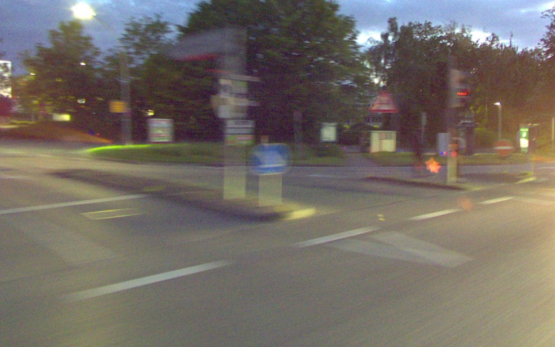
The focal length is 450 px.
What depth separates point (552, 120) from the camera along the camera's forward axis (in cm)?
3951

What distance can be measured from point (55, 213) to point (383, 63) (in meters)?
46.2

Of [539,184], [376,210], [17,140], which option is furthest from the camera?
[17,140]

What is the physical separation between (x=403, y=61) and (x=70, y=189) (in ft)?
149

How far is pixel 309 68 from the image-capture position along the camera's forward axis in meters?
32.9

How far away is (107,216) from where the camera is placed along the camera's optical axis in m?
8.54

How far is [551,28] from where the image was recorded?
2005 inches

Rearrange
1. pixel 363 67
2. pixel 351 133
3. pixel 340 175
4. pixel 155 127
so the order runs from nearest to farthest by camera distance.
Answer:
1. pixel 340 175
2. pixel 155 127
3. pixel 363 67
4. pixel 351 133

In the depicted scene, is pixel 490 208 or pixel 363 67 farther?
pixel 363 67

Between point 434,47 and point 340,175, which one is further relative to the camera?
point 434,47

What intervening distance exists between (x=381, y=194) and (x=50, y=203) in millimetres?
8113

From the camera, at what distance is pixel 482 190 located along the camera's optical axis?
12.8 m

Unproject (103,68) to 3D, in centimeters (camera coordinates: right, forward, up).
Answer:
(-1815, 4556, 1057)

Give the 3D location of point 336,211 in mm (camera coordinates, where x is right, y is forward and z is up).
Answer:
(1192, 9182, -729)

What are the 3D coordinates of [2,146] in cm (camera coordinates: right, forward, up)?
(-1963, 3145, 186)

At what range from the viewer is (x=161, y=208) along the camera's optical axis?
9384mm

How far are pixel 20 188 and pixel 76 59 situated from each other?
31.8 m

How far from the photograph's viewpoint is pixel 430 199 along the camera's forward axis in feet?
35.8

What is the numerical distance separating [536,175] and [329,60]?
21.9 m

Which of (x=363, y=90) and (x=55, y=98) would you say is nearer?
(x=363, y=90)

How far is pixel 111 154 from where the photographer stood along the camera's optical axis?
25.3m

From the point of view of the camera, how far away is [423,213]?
8920 mm

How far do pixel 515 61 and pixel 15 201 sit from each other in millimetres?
75366
